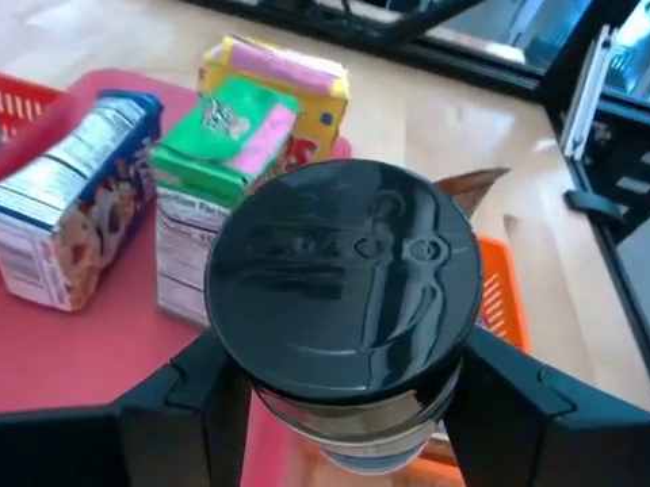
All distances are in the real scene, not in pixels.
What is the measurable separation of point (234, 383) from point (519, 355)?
0.051 meters

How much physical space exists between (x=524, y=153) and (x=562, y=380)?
18.76 inches

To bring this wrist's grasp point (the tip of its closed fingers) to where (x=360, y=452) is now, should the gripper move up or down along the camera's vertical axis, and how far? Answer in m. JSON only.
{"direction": "down", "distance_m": 0.021}

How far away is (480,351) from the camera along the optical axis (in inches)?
3.20

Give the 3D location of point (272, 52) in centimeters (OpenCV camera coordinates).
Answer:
(-2.7, -9.8, 22.4)

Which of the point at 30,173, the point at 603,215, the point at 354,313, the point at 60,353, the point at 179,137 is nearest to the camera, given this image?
the point at 354,313

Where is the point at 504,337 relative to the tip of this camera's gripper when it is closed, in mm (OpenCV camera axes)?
(97, 33, 143)

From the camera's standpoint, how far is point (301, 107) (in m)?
0.234

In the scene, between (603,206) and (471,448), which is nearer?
(471,448)

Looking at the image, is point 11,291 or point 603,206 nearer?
point 11,291

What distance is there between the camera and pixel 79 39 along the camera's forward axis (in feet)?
1.433

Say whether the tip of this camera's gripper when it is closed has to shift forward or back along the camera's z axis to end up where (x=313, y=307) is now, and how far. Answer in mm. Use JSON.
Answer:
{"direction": "back", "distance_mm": 38}

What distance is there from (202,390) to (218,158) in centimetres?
12.7

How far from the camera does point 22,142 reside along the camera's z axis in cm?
23.7

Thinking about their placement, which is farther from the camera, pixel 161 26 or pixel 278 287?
pixel 161 26

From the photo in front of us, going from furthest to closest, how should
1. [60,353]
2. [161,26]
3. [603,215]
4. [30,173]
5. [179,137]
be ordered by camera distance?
[161,26]
[603,215]
[60,353]
[30,173]
[179,137]

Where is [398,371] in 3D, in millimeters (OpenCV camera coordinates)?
(11, 19, 65)

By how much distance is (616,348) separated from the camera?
331mm

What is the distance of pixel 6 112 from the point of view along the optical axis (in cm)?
29.3

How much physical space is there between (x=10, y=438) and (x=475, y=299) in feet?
0.203

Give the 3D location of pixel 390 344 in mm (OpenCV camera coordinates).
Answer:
(10, 15, 68)

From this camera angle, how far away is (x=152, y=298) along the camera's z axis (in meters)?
0.261

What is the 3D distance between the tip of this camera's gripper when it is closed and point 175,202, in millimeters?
104

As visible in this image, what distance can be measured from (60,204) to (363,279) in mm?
182

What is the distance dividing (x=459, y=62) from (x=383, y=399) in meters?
0.596

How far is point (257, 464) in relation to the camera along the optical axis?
212mm

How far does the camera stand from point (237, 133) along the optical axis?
19.2 cm
